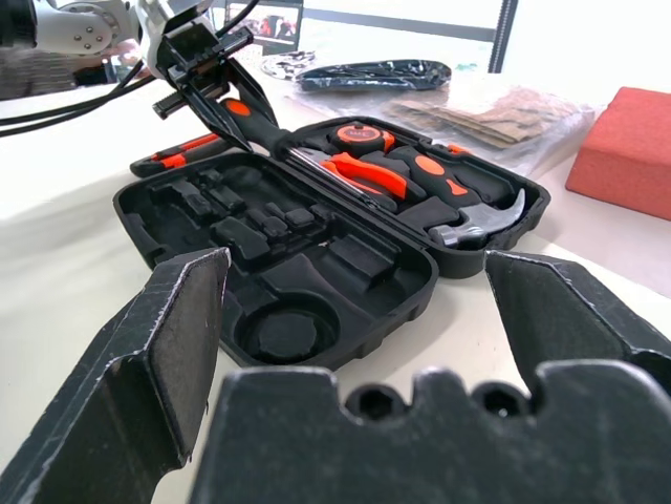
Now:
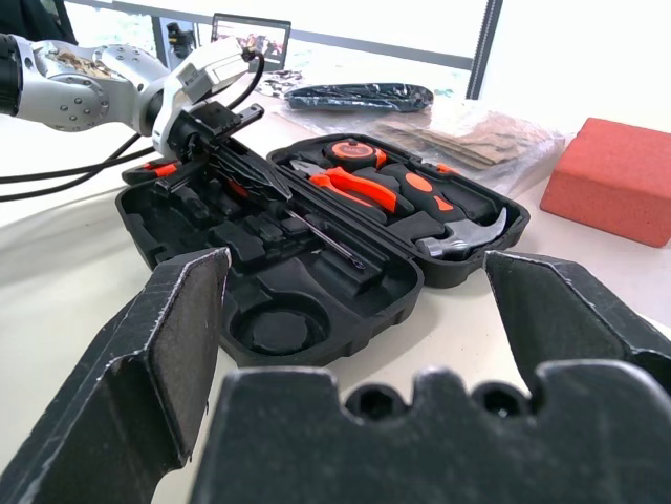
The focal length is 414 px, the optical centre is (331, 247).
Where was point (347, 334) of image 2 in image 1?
[354, 334]
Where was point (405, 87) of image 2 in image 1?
[421, 63]
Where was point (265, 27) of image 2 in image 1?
[279, 8]
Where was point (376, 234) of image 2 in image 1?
[386, 224]
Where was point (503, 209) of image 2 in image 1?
[521, 190]
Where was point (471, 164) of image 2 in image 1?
[491, 143]
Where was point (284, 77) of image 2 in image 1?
[297, 58]
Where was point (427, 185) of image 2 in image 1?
[439, 168]
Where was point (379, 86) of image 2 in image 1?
[393, 64]
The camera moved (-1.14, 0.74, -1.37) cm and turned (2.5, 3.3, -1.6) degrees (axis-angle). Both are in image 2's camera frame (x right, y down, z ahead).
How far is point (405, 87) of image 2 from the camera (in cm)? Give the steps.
Same point in image 1: (421, 63)
Lens distortion: small
Without the rotation = (421, 63) rotated by (-2.5, -3.3, 1.6) degrees = (400, 88)
Disparity in x = 400 − 405 = -5 px, too small to triangulate
Depth by eye ≈ 62.0 cm
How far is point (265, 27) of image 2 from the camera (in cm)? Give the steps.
Same point in image 1: (279, 8)
Lens distortion: small
Without the rotation = (279, 8) rotated by (-2.5, -3.3, 1.6) degrees = (262, 28)
Disparity in x = 262 − 265 = -3 px, too small to triangulate
Depth by eye ≈ 102.4 cm
